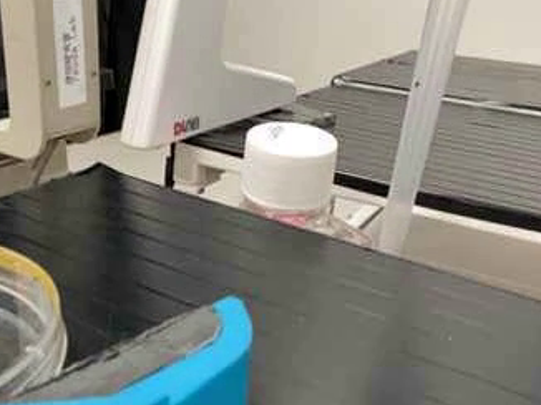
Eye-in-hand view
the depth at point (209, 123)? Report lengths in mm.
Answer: Approximately 416 millimeters.
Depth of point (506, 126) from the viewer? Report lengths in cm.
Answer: Looks like 49.7 centimeters.
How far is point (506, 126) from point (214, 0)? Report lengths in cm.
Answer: Best guess: 21.8 centimeters.
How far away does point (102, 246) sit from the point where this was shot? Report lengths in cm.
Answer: Depth: 27.9 centimeters.
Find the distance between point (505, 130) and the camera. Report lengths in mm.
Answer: Roughly 492 millimeters from the viewpoint.
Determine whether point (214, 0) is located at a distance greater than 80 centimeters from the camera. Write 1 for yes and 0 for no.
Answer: 0
